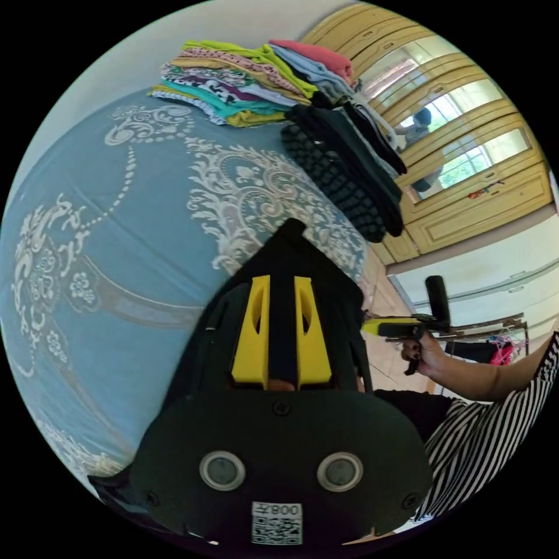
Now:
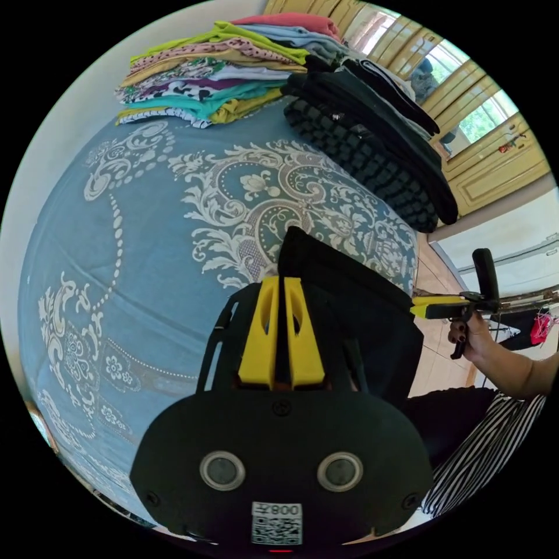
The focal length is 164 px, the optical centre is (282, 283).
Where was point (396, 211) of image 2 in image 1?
[351, 221]
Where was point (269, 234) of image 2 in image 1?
[248, 207]
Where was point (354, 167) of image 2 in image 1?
[322, 183]
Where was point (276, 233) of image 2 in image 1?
[254, 208]
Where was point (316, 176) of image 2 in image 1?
[292, 182]
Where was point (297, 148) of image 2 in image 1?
[283, 160]
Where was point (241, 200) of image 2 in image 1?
[234, 180]
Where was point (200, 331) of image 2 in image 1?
[176, 261]
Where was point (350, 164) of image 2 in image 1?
[320, 180]
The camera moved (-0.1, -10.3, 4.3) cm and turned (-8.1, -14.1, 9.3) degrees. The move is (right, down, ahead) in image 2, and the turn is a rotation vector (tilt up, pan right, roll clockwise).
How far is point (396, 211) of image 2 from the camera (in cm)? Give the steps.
Match in image 1: (351, 221)
Lens distortion: too large to triangulate
Estimated depth ≈ 28.4 cm
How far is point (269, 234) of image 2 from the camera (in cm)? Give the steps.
Match in image 1: (248, 207)
Lens distortion: too large to triangulate
Estimated depth ≈ 22.5 cm
